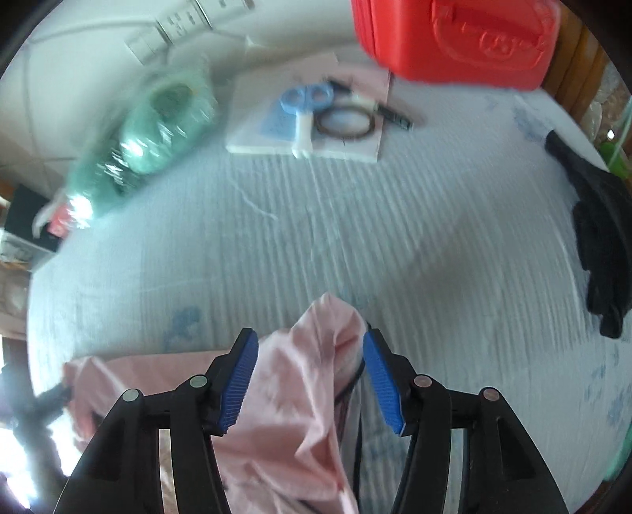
[request] Let me know whether pixel <412, 91> is farther from the camera than 20in. Return JSON.
[reply] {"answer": false}
[request] Let me know whether pixel <449, 397> is farther from the camera than 2in. Return JSON.
[reply] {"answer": true}
[request] Let me know whether pixel <134, 328> is farther from the camera than 6in. Return JSON.
[reply] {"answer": true}
[request] Let me know whether pixel <370, 106> is farther from the camera than 4.6in. Return JSON.
[reply] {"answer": true}
[request] Let me know whether pixel <245, 287> is farther from the camera than 5in. Return JSON.
[reply] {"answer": true}
[request] Let me know whether pixel <148, 141> is farther from the camera than 4in. Return JSON.
[reply] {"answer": true}
[request] Give me the depth of pixel <160, 94>. Use inches. Return JSON.
[reply] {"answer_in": 7.2}
